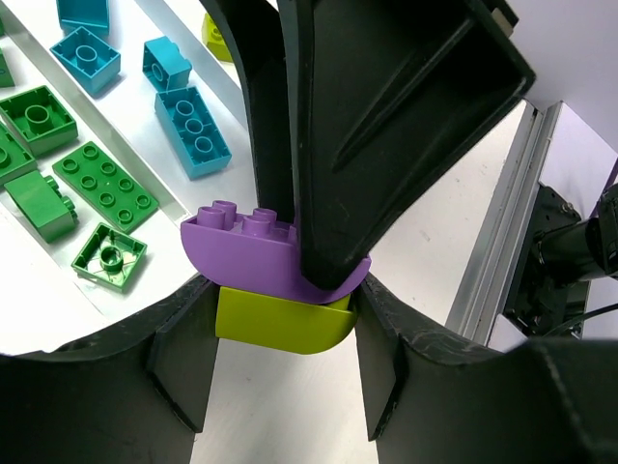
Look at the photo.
<question>I want to know how far the spot at (604, 169) is from the camera. [cm] Leave out the unit.</question>
<answer>56.3</answer>
<question>Tell me the distance between the camera and the spot at (259, 331). [cm] Leave out the unit.</question>
<answer>13.0</answer>
<question>What's the depth to the spot at (498, 340)? [cm] Leave out the unit.</question>
<answer>37.0</answer>
<question>How far into the scene is the spot at (340, 298), counting from the camera? [cm] Leave out the unit.</question>
<answer>12.8</answer>
<question>Say which is more distant from the camera: the spot at (322, 408) or the spot at (323, 158).</question>
<answer>spot at (322, 408)</answer>
<question>Can you tell how far the spot at (585, 64) is from the camera? [cm] Leave out the unit.</question>
<answer>52.1</answer>
